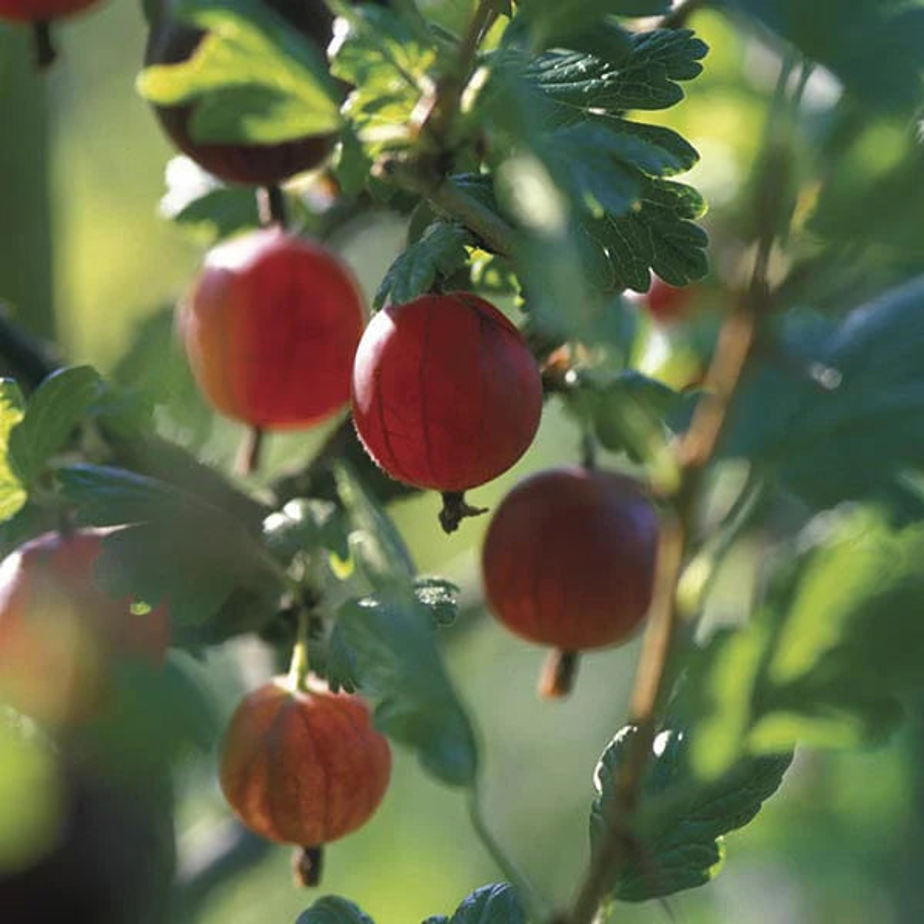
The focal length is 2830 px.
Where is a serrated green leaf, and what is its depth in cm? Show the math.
Pixel: (679, 813)
Opposite edges: (592, 844), (790, 753)
Size in pixels = √((790 - 592)² + (844 - 753)²) = 218 px
Real size ≈ 1.9 cm
Distance = focal length × real size / size in pixels = 2830 × 1.9 / 218 = 24.7 cm
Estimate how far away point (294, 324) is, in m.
0.324
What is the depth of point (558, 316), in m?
0.198
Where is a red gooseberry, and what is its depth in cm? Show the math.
Pixel: (445, 391)
Opposite edges: (415, 299), (475, 485)
Size in pixels = √((475 - 415)² + (485 - 299)²) = 195 px
Real size ≈ 1.8 cm
Distance = focal length × real size / size in pixels = 2830 × 1.8 / 195 = 26.1 cm
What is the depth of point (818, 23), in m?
0.197
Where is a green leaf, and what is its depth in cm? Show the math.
Pixel: (164, 541)
Opposite edges: (59, 476), (259, 587)
Size in pixels = √((259 - 59)² + (587 - 476)²) = 229 px
Real size ≈ 2.2 cm
Distance = focal length × real size / size in pixels = 2830 × 2.2 / 229 = 27.2 cm
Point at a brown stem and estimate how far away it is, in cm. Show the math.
Pixel: (450, 202)
Opposite edges: (381, 160), (515, 244)
Size in pixels = √((515 - 381)² + (244 - 160)²) = 158 px
Real size ≈ 1.4 cm
Distance = focal length × real size / size in pixels = 2830 × 1.4 / 158 = 25.1 cm
